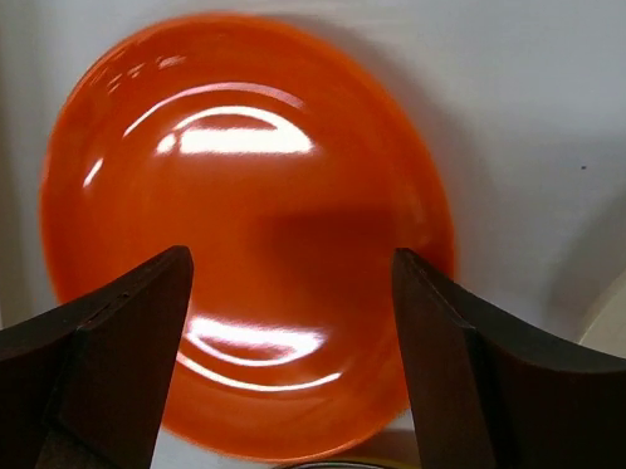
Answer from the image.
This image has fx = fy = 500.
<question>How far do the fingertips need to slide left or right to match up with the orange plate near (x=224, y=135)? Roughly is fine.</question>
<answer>left: 2 centimeters</answer>
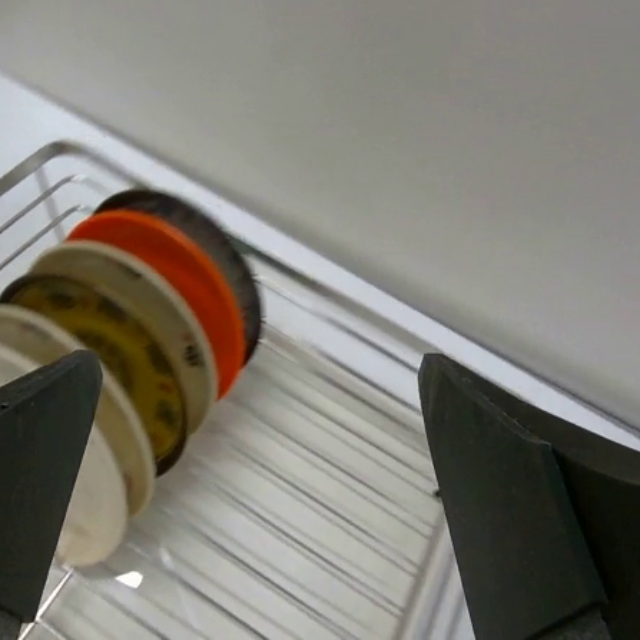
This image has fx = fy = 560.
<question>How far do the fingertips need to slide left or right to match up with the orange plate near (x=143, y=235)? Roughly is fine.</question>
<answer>left: 8 centimeters</answer>
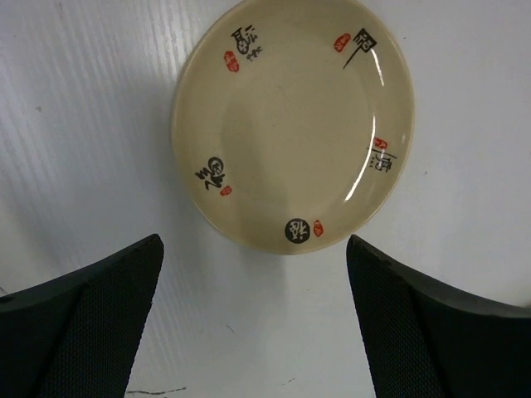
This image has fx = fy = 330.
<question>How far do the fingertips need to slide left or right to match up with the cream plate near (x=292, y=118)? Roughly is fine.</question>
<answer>right: 2 centimeters</answer>
